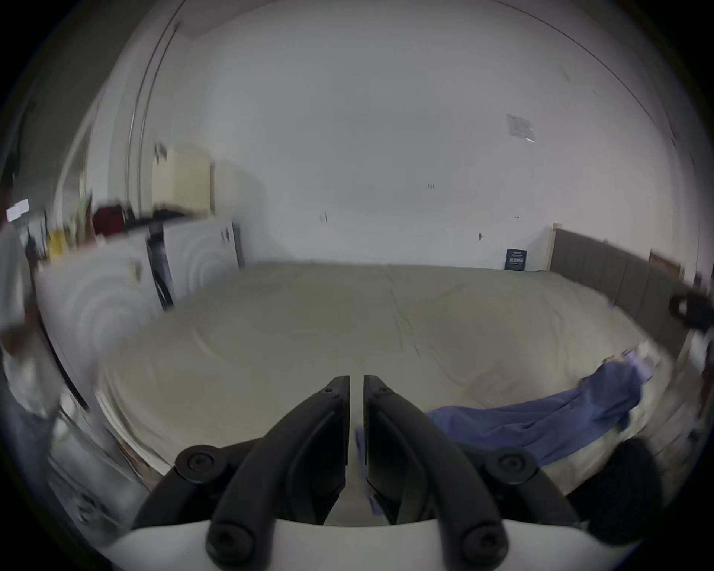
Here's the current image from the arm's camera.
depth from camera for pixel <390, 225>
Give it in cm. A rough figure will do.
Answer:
Approximately 120cm
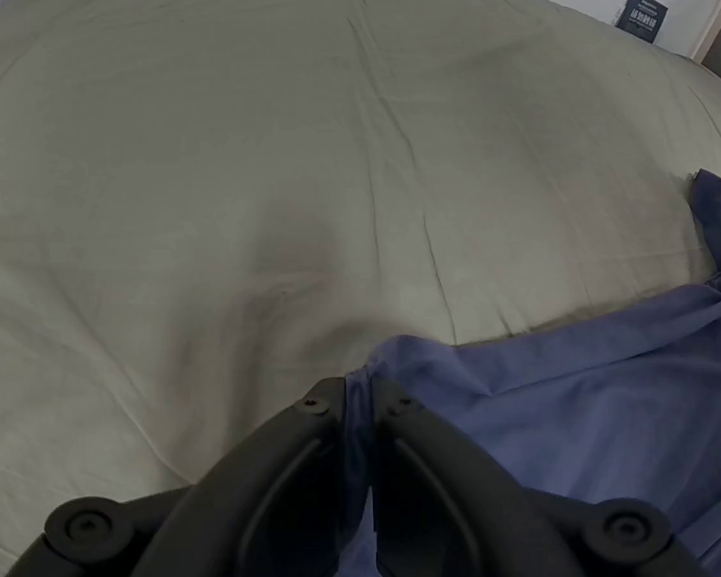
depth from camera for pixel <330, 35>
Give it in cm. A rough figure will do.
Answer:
Approximately 33cm
